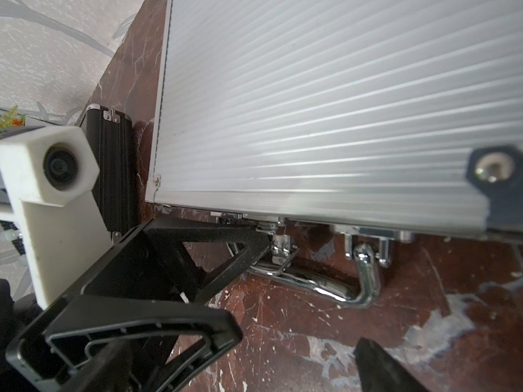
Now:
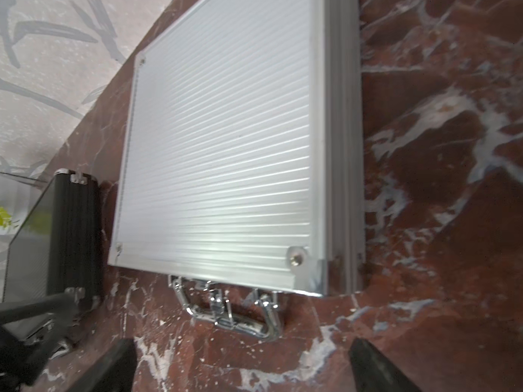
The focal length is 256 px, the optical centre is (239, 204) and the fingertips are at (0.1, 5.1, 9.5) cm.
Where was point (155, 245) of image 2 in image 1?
[207, 176]
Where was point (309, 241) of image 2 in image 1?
out of view
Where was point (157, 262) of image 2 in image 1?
[210, 195]
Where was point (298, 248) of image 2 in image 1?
[498, 151]
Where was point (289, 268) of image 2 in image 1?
[476, 187]
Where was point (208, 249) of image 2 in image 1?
[287, 172]
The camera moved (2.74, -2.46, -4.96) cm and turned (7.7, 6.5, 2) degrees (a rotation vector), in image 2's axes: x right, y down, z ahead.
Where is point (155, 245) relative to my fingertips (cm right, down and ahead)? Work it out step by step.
Same point in image 1: (207, 176)
Lens distortion: small, but non-square pixels can throw off triangulation
Estimated depth ≈ 19.4 cm
Right of the camera ≈ -6.4 cm
Down from the camera ≈ 2.9 cm
From the fingertips = (right, down, depth) - fingertips = (-6.4, 2.9, 19.4) - (0.1, 5.1, 9.5) = (-6.5, -2.2, 9.9) cm
Between the fingers? no
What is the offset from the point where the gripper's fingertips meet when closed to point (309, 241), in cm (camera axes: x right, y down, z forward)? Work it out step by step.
Same point in image 1: out of view, so can't triangulate
Estimated depth ≈ 11.6 cm
Right of the camera = (x - centre x) * depth / focal length = (309 - 239) * 11.6 / 256 = 3.2 cm
Down from the camera = (y - centre y) * depth / focal length = (241 - 204) * 11.6 / 256 = 1.7 cm
From the fingertips = (right, down, depth) - fingertips = (3.2, 1.7, 11.6) - (0.1, 5.1, 9.5) = (3.1, -3.4, 2.1) cm
Between the fingers? no
